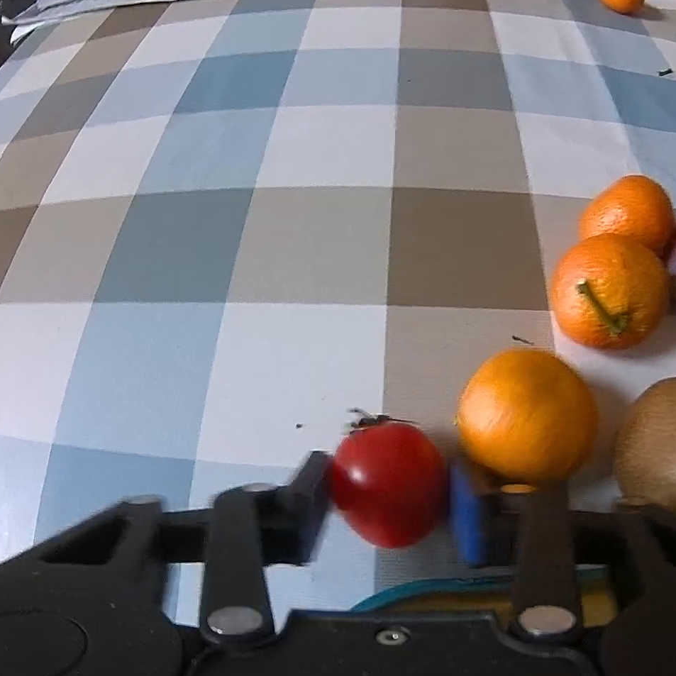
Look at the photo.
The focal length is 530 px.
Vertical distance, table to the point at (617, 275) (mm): 37
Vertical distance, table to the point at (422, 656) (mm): 105
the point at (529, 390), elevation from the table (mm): 35
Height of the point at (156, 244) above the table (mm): 0
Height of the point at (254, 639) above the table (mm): 103
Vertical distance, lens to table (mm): 171
